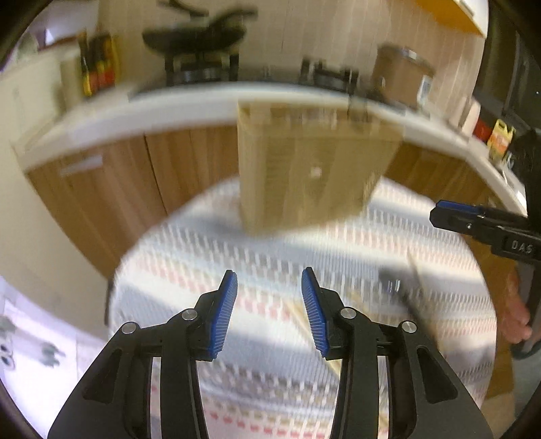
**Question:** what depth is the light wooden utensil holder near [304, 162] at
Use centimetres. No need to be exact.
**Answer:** 18 centimetres.

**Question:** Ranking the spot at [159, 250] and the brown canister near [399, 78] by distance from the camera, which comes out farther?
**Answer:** The brown canister near [399, 78].

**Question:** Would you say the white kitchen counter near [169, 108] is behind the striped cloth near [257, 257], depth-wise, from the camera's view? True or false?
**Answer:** True.

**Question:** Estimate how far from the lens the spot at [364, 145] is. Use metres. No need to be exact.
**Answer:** 0.18 metres.

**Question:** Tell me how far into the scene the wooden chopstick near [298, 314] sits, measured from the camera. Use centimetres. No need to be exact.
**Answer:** 20 centimetres.

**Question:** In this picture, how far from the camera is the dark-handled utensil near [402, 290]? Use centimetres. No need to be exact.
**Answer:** 22 centimetres.

